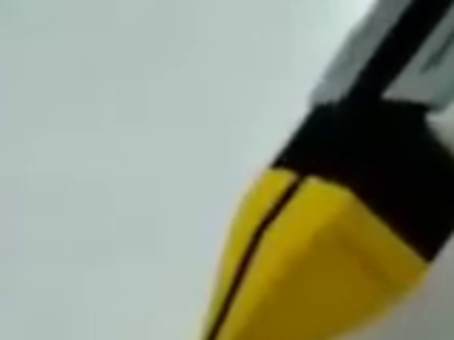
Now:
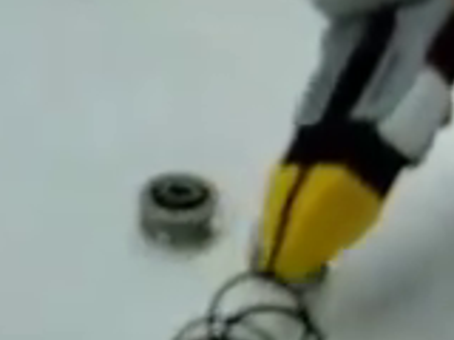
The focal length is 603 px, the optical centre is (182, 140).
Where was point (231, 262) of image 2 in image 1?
out of view
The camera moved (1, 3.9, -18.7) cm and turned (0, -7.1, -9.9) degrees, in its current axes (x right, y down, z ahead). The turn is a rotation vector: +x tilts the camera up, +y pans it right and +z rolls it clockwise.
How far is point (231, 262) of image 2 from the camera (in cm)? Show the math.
Match in image 1: out of view, so can't triangulate
Depth: about 29.3 cm
